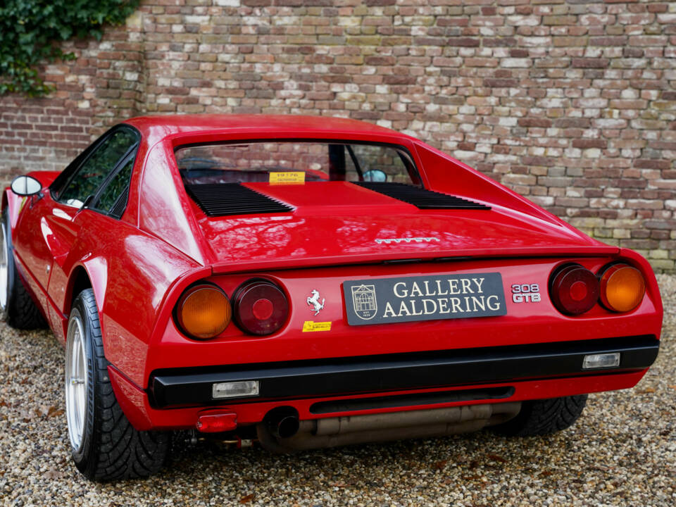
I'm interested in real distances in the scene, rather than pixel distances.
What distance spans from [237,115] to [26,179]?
1208 millimetres

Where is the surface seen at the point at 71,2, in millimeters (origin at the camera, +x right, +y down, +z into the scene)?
(-2976, -2803, 7676)

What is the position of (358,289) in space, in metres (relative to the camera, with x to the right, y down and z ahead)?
(0.06, 0.11, 2.03)

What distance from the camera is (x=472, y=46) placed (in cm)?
728

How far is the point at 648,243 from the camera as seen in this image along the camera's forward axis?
7.28 metres

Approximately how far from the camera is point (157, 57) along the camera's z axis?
785 centimetres

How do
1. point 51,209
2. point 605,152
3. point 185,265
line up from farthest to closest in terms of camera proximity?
point 605,152
point 51,209
point 185,265

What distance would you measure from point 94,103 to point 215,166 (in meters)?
5.10

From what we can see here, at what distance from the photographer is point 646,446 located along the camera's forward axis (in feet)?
9.67

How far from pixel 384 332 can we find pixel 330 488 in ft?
2.52

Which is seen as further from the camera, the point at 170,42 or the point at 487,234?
the point at 170,42

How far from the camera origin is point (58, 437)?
2.88 meters

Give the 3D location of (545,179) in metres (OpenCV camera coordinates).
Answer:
(2.22, -0.79, 7.38)

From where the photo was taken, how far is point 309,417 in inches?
82.3

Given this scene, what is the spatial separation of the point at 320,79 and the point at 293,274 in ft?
19.5

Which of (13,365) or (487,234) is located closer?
(487,234)

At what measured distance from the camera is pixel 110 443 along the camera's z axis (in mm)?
2285

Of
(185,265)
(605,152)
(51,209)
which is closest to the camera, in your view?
(185,265)

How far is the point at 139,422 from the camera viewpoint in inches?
81.8

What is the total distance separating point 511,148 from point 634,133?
124cm

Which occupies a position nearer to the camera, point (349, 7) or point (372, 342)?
point (372, 342)

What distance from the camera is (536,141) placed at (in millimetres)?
7320

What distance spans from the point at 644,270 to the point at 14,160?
299 inches
